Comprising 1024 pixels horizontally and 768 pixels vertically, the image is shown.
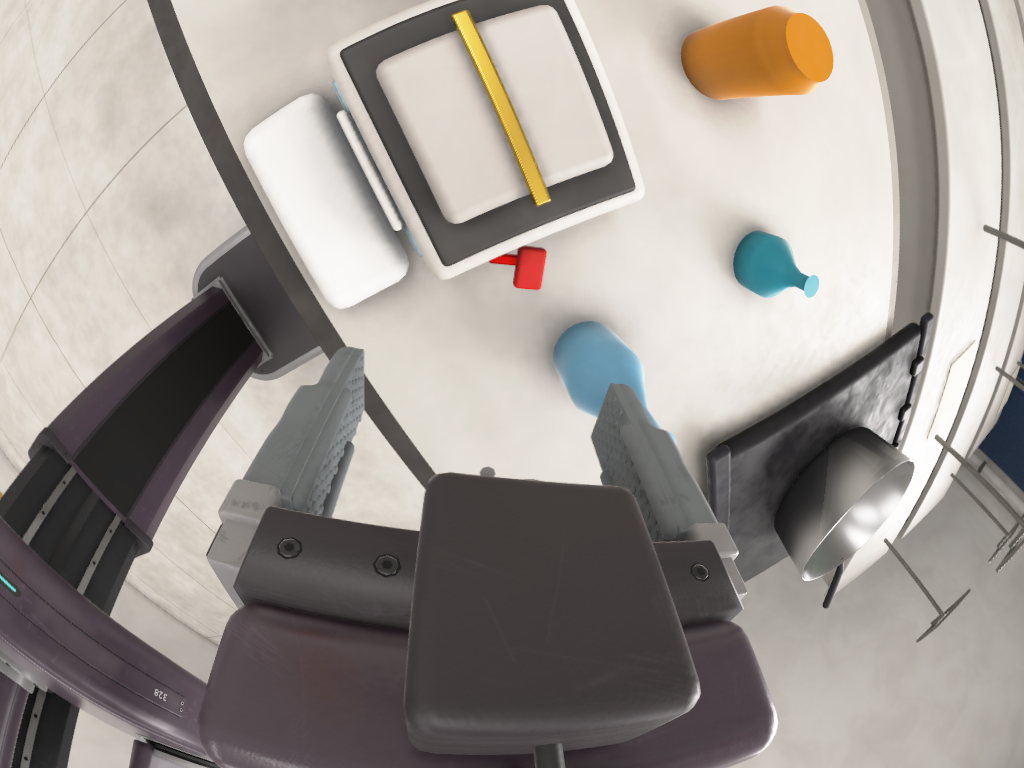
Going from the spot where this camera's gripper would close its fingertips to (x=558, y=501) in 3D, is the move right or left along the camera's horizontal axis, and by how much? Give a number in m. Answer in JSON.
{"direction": "right", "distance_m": 0.017}

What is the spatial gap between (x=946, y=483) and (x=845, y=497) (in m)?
2.496

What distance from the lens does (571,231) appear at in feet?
1.135

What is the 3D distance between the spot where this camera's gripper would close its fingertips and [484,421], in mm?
280

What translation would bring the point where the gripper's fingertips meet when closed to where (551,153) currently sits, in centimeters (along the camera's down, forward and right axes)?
(-13.5, 4.7, 3.3)

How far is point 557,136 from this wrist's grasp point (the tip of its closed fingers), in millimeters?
155

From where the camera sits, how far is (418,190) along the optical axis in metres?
0.221

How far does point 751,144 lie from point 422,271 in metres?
0.360

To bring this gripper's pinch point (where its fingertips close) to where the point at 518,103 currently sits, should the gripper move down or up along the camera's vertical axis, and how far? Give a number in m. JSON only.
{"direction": "up", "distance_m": 0.159}

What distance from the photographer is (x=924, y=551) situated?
1.814m

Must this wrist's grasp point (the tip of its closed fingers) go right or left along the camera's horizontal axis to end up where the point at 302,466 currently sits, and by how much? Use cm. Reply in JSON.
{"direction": "left", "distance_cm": 4.1}

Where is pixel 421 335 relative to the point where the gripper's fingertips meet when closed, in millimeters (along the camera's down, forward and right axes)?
(-50, 215, -74)

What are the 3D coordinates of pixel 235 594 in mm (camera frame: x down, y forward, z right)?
(47, 67, -61)

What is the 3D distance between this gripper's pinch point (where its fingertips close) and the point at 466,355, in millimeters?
238

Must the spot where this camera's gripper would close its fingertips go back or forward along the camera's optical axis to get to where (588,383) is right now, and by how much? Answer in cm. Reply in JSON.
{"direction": "forward", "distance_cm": 17.8}

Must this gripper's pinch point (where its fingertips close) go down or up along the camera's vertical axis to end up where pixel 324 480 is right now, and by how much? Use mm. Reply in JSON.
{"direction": "down", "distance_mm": 23}

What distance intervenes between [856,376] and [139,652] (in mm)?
928

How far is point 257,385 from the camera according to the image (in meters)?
1.255

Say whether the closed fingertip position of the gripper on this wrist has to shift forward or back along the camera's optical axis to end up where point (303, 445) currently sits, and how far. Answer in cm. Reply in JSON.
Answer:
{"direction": "back", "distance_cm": 6.3}

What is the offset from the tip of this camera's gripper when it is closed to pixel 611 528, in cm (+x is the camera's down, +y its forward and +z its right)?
(1.5, -10.7, 2.4)
